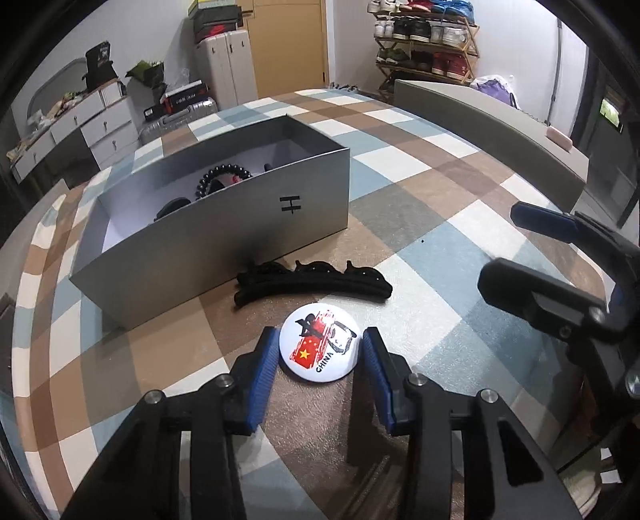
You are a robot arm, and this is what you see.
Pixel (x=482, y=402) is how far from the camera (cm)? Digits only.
6.0
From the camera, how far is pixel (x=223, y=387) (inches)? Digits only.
2.8
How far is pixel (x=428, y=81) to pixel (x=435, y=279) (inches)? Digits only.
62.8
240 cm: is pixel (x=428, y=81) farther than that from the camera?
no
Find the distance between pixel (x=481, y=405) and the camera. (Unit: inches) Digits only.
2.3
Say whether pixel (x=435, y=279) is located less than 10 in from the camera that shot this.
yes
